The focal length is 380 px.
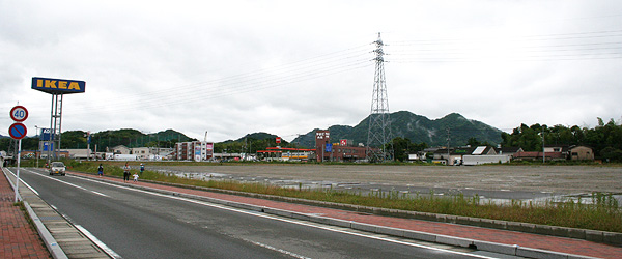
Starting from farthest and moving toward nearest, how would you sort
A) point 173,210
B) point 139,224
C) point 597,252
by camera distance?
point 173,210
point 139,224
point 597,252

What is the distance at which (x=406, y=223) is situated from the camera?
34.3 feet

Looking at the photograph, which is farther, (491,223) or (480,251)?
(491,223)

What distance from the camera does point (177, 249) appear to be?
754cm

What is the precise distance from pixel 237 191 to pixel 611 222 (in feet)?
47.5

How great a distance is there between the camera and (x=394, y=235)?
364 inches

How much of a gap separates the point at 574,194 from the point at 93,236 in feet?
62.8

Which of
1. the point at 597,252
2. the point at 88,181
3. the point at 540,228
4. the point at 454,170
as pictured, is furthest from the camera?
the point at 454,170

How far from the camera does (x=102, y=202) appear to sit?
1589 centimetres

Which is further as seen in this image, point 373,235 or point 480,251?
point 373,235

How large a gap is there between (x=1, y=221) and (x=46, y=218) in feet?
4.07

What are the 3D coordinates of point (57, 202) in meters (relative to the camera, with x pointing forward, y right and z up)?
(15.84, -10.46, -3.02)

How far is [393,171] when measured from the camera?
49469mm

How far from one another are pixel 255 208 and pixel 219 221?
8.94ft

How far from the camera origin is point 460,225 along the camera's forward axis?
1015 cm

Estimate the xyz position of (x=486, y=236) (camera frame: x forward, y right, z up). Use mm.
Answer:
(8570, 3924, -2396)

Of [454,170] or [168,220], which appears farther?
[454,170]

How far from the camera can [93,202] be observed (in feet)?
52.0

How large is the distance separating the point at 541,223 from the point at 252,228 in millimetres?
7072

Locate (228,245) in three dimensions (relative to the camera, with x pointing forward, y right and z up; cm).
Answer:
(794, -171, -239)

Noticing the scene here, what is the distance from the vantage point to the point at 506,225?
9391 mm

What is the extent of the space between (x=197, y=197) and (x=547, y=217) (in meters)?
13.7

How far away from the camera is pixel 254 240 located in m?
8.41
